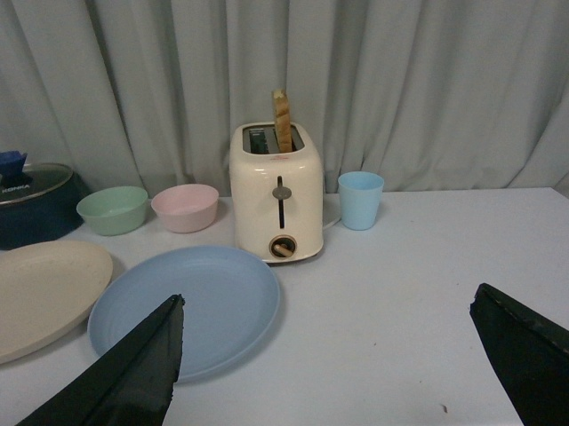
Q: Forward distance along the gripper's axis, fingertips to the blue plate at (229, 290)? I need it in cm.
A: 29 cm
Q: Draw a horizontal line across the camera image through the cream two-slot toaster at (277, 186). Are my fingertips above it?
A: nope
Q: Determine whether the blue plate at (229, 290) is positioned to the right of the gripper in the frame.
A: nope
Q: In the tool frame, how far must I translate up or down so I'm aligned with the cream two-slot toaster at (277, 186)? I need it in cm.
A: 13 cm down
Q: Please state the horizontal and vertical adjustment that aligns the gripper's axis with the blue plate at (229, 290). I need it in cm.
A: 8 cm left; 26 cm down
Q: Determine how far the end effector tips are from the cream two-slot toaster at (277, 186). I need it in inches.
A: 14 in
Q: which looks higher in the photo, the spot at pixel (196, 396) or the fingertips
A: the fingertips
